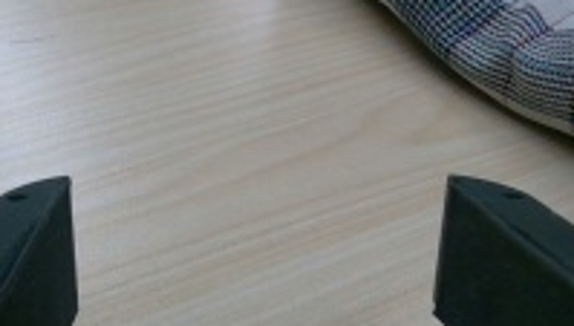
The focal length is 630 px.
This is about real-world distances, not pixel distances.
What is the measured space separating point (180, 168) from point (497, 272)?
0.135 m

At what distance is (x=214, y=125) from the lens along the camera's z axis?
9.07 inches

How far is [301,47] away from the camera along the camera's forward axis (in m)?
0.283

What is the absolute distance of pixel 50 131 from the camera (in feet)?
0.728

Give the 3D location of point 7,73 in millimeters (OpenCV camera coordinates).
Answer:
(-119, -38, 254)

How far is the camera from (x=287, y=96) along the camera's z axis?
0.814 feet

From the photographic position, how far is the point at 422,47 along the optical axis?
28.9cm

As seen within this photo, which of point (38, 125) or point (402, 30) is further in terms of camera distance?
point (402, 30)

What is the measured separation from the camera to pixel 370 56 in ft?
0.916

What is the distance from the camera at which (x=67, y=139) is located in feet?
0.717

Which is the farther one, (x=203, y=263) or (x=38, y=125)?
(x=38, y=125)

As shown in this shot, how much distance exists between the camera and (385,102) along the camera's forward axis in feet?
0.813

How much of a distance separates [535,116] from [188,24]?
15.7cm

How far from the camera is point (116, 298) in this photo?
16.3cm

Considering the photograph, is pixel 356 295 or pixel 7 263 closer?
pixel 7 263

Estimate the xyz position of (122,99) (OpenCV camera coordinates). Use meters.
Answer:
(-0.065, -0.025, 0.241)

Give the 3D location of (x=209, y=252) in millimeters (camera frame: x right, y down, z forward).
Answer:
(-22, 25, 176)

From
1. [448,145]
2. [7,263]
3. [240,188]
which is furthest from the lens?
[448,145]

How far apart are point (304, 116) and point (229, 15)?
99 mm

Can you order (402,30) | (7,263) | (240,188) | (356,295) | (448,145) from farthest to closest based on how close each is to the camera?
(402,30)
(448,145)
(240,188)
(356,295)
(7,263)

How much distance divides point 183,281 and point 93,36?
0.526 ft

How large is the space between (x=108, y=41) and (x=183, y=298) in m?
0.159

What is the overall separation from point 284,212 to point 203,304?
0.041 metres
